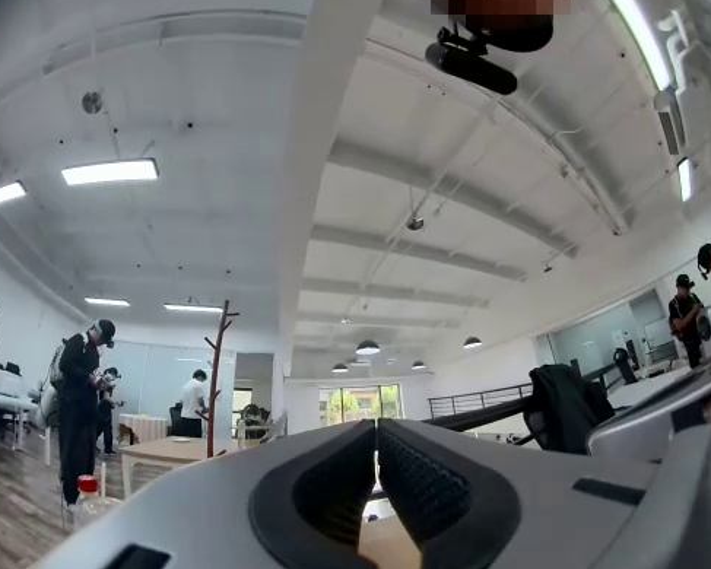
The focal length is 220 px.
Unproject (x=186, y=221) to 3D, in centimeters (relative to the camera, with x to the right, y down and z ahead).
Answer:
(-252.3, -100.5, 290.3)

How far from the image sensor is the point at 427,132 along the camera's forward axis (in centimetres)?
216.6

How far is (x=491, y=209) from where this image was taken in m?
3.016

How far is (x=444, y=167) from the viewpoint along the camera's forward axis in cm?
251.1

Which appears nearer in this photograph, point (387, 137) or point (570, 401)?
point (570, 401)

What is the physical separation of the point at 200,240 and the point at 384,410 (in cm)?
614.7

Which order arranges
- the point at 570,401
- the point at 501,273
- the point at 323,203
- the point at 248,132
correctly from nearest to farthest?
1. the point at 570,401
2. the point at 248,132
3. the point at 323,203
4. the point at 501,273

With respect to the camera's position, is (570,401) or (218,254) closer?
(570,401)

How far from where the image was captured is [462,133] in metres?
2.130

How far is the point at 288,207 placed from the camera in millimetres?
1292

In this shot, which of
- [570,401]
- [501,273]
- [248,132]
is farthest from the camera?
[501,273]

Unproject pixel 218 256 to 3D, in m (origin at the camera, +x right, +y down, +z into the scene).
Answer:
(-2.409, -0.546, 3.631)

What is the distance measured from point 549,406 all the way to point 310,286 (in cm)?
414.4

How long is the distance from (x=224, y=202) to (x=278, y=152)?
1.072m

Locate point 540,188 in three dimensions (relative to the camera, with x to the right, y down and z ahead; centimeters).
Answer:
(276.0, -157.0, 262.6)

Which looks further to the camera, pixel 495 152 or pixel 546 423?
pixel 495 152

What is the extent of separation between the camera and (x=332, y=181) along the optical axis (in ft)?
8.888

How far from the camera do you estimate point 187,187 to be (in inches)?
96.97

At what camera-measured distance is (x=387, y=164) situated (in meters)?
2.532

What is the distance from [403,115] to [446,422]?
266.4cm

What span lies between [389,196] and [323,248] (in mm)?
1389

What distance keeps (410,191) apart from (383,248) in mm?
1108

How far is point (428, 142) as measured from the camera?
2269 millimetres
